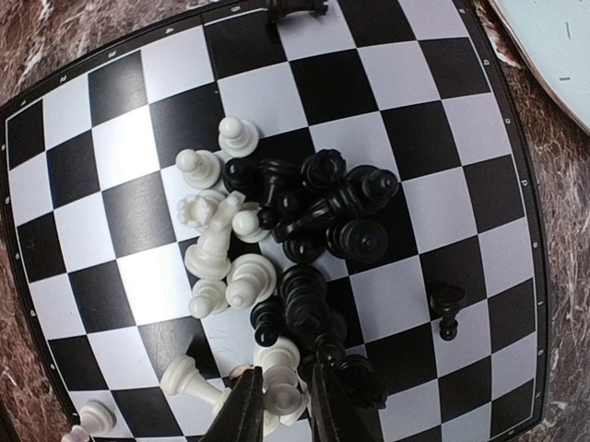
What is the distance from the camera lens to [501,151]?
124mm

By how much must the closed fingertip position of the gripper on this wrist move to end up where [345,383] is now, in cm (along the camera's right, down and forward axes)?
(2.3, 1.2, 1.9)

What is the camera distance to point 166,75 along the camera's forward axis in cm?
12.5

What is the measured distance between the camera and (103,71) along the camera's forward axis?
12.5 cm

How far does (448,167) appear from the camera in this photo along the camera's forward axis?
0.124 m

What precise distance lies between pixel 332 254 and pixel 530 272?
4.17 inches

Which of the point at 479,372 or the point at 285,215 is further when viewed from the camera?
the point at 479,372

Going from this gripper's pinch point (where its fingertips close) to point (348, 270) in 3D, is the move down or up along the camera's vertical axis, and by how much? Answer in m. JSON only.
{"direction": "up", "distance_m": 0.032}

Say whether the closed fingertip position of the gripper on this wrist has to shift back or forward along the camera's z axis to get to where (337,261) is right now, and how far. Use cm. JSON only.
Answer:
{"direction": "forward", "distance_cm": 3.2}

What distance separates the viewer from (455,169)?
0.124 m

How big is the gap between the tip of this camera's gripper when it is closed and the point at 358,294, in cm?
4.8

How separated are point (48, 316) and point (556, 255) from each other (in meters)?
0.288

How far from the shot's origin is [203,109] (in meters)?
0.125

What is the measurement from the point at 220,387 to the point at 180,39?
0.526 feet

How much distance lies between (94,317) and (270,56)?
14.4 cm

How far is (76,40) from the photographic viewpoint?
0.462 ft

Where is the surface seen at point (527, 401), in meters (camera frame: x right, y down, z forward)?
(0.141, 0.105, 0.127)

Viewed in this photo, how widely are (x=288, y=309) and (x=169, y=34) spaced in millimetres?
132

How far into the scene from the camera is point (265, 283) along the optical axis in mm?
117

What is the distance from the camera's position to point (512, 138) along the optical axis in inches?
4.87

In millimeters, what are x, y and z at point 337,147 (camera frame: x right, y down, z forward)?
(21, -30, 125)

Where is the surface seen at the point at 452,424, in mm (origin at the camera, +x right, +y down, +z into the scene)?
(87, 107, 127)

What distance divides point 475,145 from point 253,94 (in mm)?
102

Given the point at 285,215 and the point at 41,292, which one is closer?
the point at 285,215

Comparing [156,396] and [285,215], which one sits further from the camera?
[156,396]
